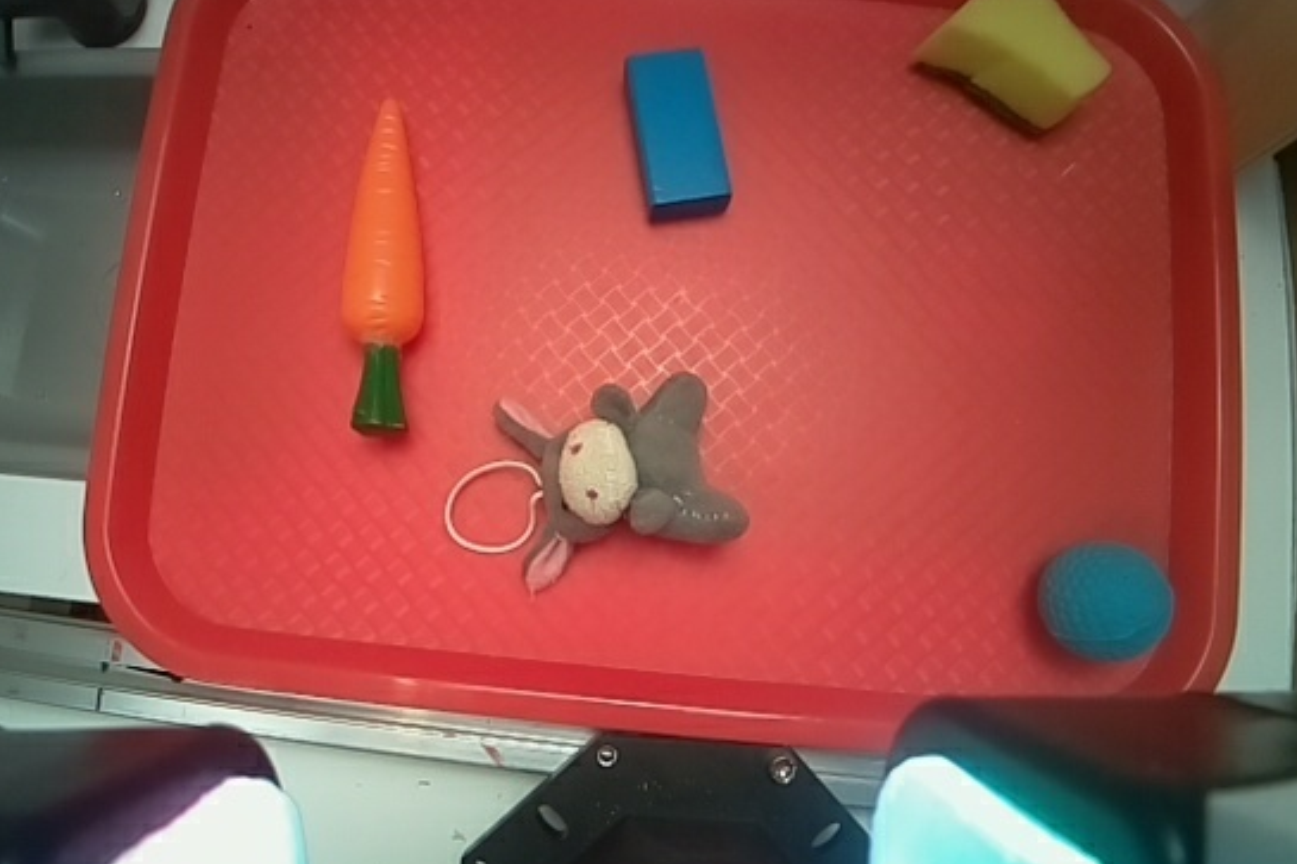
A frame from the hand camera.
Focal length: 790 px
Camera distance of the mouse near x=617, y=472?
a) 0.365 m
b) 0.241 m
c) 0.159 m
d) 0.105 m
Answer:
b
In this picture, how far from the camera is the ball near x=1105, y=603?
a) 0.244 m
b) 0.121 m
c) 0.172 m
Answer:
a
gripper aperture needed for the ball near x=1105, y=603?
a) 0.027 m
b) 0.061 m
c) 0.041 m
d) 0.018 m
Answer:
c
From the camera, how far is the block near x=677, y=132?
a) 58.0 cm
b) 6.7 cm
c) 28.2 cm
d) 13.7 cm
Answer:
c
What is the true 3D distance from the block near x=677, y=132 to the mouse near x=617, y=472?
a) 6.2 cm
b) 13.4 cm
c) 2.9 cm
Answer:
b
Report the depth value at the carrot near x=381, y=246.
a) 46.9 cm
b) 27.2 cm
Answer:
b
